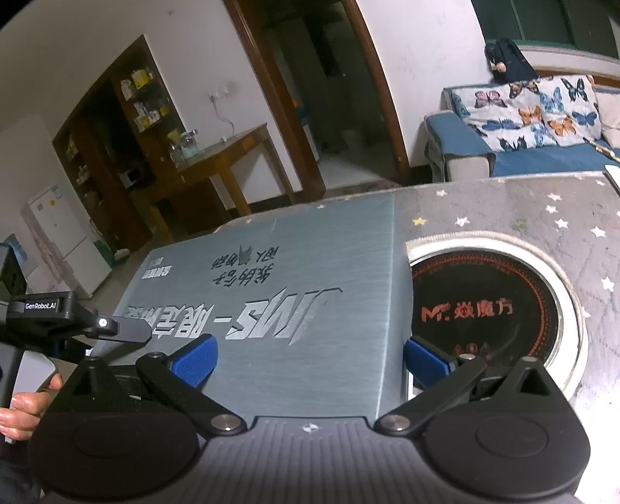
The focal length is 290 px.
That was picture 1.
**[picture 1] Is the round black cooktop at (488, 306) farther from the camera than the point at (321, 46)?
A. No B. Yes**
A

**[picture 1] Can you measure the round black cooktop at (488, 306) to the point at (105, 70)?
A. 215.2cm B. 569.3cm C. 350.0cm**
C

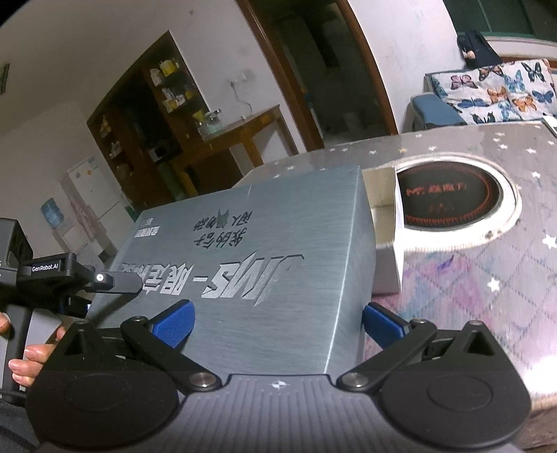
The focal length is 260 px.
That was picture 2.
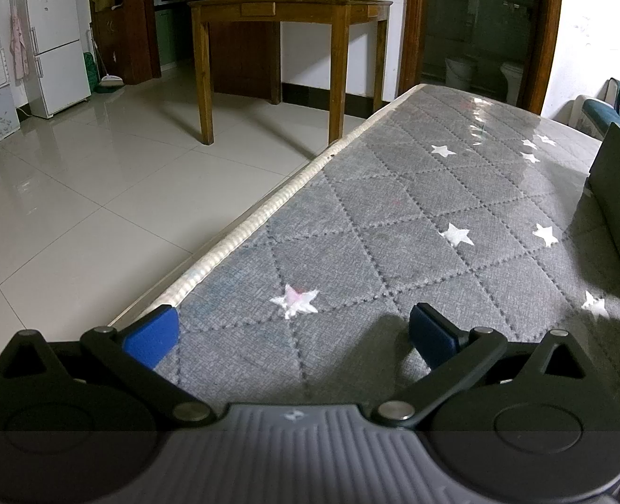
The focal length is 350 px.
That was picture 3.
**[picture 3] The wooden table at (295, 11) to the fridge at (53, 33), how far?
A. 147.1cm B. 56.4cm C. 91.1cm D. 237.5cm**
D

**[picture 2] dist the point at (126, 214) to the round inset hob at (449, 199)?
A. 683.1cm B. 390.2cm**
B

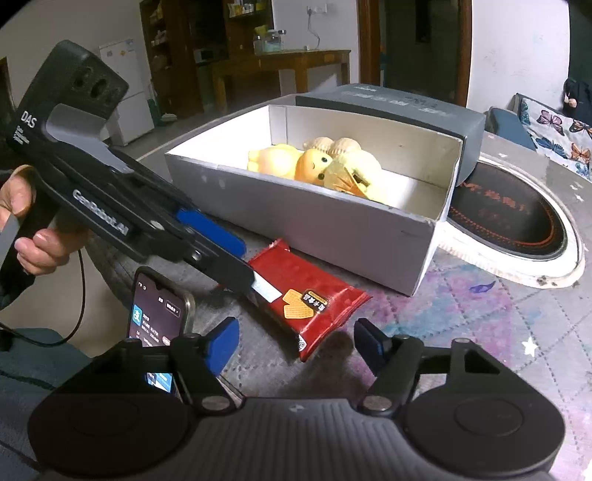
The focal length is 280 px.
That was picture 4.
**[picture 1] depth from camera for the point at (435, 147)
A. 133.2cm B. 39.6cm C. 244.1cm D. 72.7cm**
A

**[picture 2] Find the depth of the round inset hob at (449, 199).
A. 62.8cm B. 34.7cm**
B

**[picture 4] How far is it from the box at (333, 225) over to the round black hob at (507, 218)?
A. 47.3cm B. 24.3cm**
B

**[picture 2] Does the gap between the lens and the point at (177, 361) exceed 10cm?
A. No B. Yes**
A

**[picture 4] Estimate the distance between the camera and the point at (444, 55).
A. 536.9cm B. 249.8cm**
B

